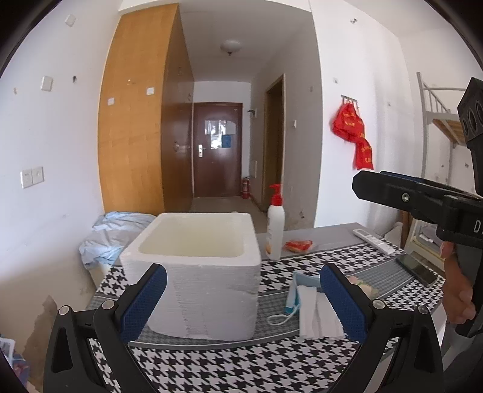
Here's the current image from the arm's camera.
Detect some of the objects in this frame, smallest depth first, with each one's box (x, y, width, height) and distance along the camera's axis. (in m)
- white styrofoam box: [120, 213, 141, 127]; 0.201 m
- blue face mask: [267, 272, 56, 54]; 0.302 m
- white remote control: [353, 229, 42, 26]; 0.487 m
- red plastic packet: [284, 240, 29, 13]; 0.524 m
- light blue cloth: [79, 211, 76, 58]; 1.077 m
- wooden wardrobe: [98, 4, 96, 211]; 1.185 m
- red plastic bag: [333, 99, 41, 71]; 1.201 m
- red fire extinguisher: [242, 177, 8, 22]; 3.875 m

